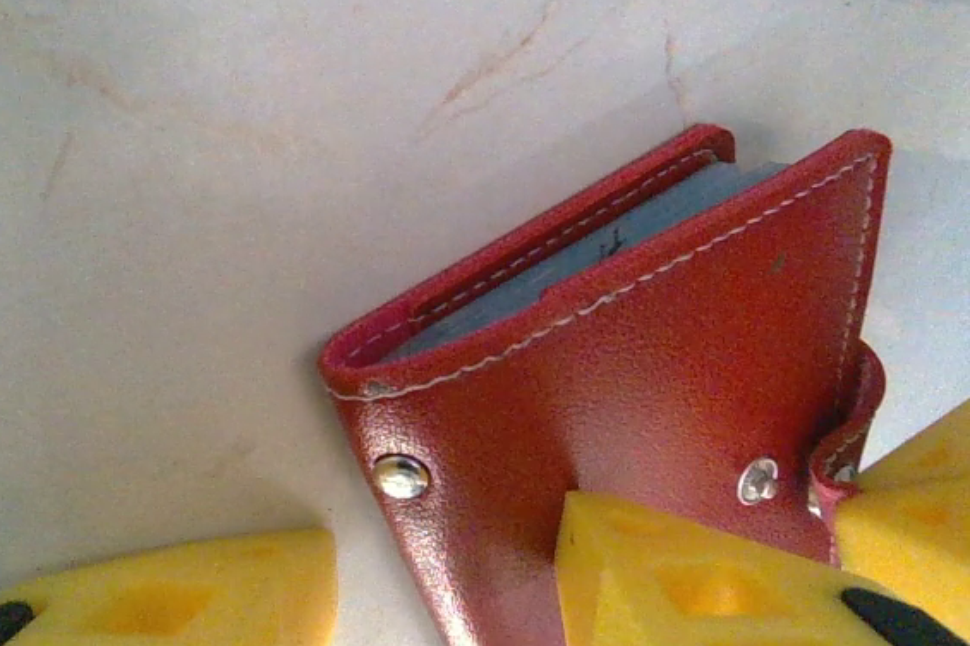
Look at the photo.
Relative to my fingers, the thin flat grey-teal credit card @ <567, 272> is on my right.
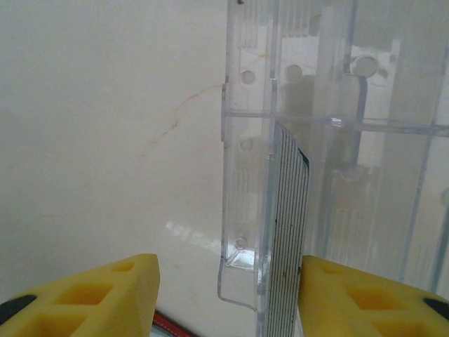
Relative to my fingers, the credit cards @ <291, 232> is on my right.
